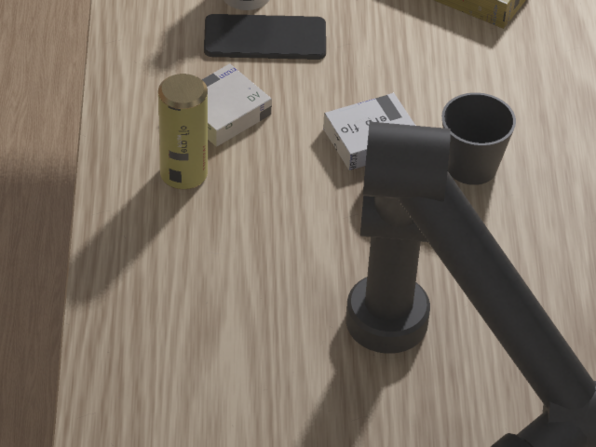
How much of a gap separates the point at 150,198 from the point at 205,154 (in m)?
0.080

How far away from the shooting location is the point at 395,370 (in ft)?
6.675

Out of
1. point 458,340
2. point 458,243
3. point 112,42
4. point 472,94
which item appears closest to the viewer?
point 458,243

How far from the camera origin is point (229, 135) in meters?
2.242

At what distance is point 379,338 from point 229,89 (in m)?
0.394

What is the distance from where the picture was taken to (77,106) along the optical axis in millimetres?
3569

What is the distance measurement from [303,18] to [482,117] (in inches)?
11.25

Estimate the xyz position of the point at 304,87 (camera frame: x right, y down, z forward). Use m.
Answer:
(0.007, -0.159, 2.309)

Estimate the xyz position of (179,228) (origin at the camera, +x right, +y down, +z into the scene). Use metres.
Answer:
(-0.129, 0.006, 2.154)

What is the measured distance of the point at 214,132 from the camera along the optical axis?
7.298 feet

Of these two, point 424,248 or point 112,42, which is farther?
point 112,42

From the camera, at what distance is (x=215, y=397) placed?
2003 mm

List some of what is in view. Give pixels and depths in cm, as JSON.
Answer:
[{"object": "can", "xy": [182, 130], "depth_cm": 211.9}, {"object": "cup", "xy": [477, 135], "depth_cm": 223.5}]

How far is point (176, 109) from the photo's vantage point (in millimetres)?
2096

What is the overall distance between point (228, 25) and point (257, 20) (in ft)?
0.118

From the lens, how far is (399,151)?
1.714 m

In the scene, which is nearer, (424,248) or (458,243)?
(458,243)

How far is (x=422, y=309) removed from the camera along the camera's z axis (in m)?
2.044
